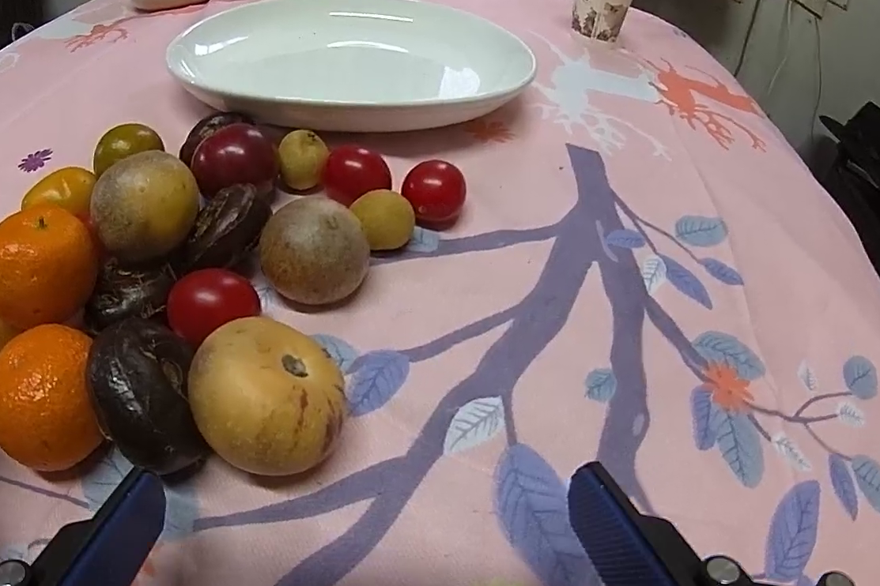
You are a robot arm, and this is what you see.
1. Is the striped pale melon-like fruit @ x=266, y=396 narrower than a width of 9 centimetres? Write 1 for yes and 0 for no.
1
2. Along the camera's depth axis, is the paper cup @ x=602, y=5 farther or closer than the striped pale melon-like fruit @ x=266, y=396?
farther
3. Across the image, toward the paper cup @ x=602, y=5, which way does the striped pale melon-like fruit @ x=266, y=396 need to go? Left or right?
right
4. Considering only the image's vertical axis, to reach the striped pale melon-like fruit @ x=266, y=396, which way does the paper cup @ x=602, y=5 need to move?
down
